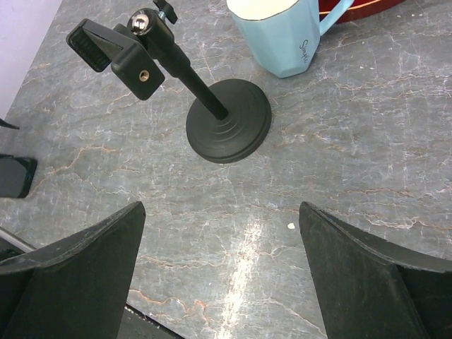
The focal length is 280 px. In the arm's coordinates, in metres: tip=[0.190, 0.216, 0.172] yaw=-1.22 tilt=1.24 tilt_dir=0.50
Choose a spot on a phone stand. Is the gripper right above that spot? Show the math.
Phone stand: pixel (229, 113)
Going straight down, the gripper lands at: (285, 237)
Offset right in the picture ~ -0.049 m
Offset up in the picture ~ 0.148 m
Picture right, in the arm's axes = (cos(yaw), sin(yaw)) = (cos(-1.22), sin(-1.22)) = (0.344, -0.939)
Picture up, in the arm's axes = (-sin(yaw), cos(yaw)) = (0.939, 0.344)
Move = offset right * picture right + offset up * picture up = -0.049 * (0.344, -0.939) + 0.148 * (0.939, 0.344) = (0.122, 0.097) m
New position = tip + move = (0.190, 0.216) + (0.122, 0.097) = (0.312, 0.313) m
Distance to move = sqrt(0.122**2 + 0.097**2) = 0.156 m
Lined up (within 0.02 m)? 0.156 >= 0.02, so no
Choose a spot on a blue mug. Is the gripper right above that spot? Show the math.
Blue mug: pixel (281, 31)
Going straight down, the gripper lands at: (285, 237)
Offset right in the picture ~ 0.032 m
Offset up in the picture ~ 0.176 m
Picture right, in the arm's axes = (cos(yaw), sin(yaw)) = (cos(-1.22), sin(-1.22)) = (0.344, -0.939)
Picture up, in the arm's axes = (-sin(yaw), cos(yaw)) = (0.939, 0.344)
Move = offset right * picture right + offset up * picture up = 0.032 * (0.344, -0.939) + 0.176 * (0.939, 0.344) = (0.176, 0.030) m
New position = tip + move = (0.190, 0.216) + (0.176, 0.030) = (0.366, 0.246) m
Distance to move = sqrt(0.176**2 + 0.030**2) = 0.179 m
Lined up (within 0.02 m)? 0.179 >= 0.02, so no
